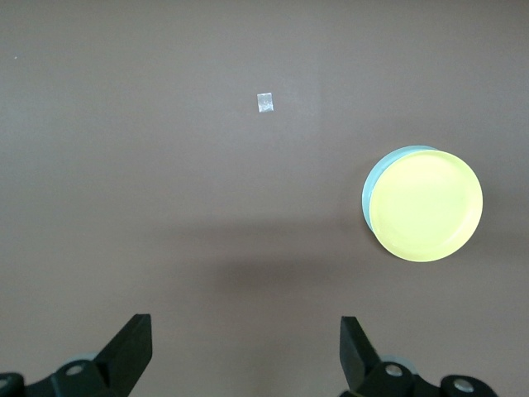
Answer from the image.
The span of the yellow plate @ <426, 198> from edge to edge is 18.2 cm.
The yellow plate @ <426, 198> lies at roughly 52.6 cm from the camera.
